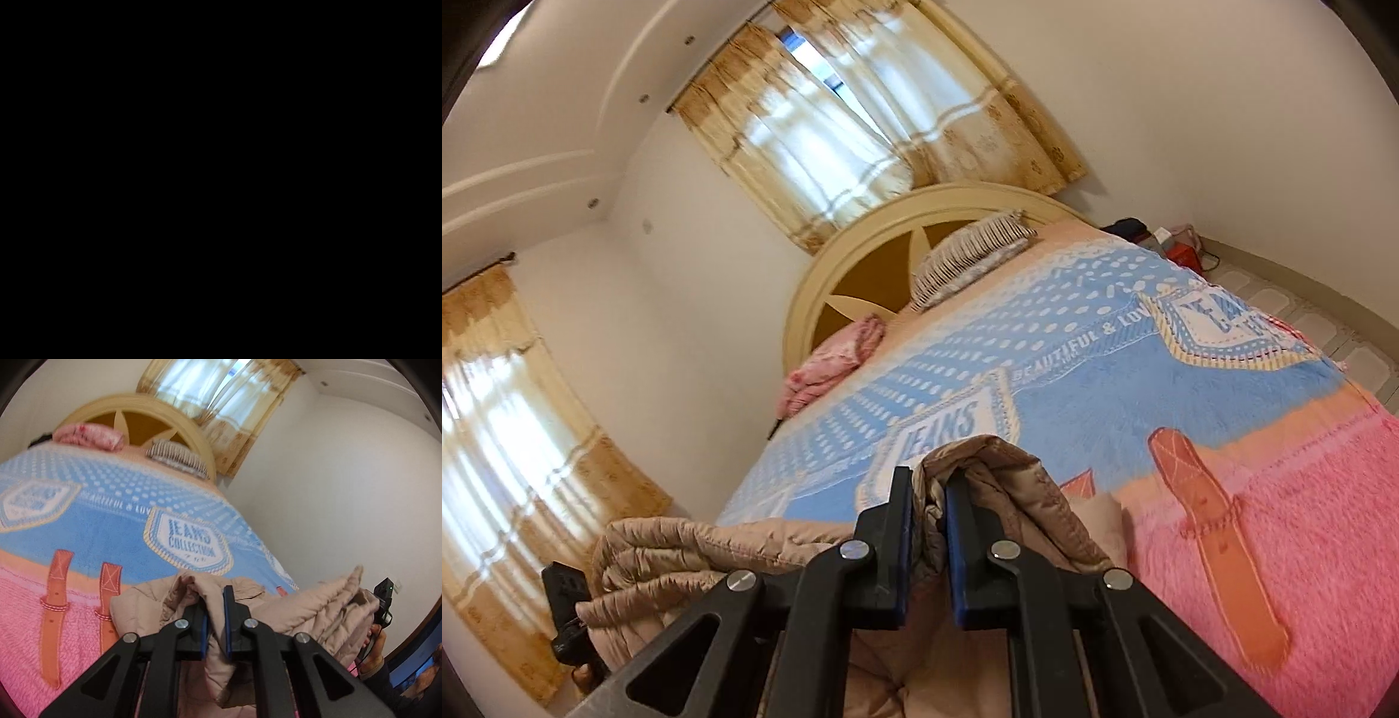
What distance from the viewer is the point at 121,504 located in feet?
1.512

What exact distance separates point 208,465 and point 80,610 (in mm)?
1674

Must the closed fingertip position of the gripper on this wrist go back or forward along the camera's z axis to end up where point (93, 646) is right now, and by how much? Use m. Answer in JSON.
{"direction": "forward", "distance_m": 0.032}

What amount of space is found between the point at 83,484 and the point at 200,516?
487 millimetres

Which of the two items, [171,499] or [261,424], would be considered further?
[261,424]

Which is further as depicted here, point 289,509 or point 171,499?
point 289,509

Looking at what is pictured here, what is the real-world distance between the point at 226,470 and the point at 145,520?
4.788 ft

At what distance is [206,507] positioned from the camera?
842 mm

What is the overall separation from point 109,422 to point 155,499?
118.4 cm

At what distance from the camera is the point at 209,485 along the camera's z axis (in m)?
1.323

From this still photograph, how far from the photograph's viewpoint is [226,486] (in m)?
1.870

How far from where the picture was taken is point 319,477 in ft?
4.294

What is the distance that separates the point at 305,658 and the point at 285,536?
1717 mm

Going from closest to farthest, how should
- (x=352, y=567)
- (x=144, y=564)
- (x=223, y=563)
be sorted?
(x=144, y=564) → (x=223, y=563) → (x=352, y=567)

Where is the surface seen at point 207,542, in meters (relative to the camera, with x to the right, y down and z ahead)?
(-0.026, -0.019, 0.569)

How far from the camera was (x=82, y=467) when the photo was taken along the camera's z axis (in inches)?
19.40

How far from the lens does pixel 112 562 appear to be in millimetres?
292

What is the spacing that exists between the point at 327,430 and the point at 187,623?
2.039 metres

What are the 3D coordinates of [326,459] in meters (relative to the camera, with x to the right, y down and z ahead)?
(1.076, -0.866, 1.219)

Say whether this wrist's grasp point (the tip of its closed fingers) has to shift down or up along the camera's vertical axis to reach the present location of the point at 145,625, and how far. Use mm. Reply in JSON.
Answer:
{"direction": "down", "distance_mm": 61}

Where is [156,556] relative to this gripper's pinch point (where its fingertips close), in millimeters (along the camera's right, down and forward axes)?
(-139, -17, 251)

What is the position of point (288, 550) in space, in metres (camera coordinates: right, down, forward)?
(0.721, 0.016, 1.582)

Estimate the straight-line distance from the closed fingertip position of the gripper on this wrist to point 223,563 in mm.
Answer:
392

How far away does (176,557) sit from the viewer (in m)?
0.420

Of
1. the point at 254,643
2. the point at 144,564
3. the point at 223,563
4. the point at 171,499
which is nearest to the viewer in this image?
the point at 254,643

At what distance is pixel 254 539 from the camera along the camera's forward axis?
85.5 centimetres

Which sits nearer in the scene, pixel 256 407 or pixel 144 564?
pixel 144 564
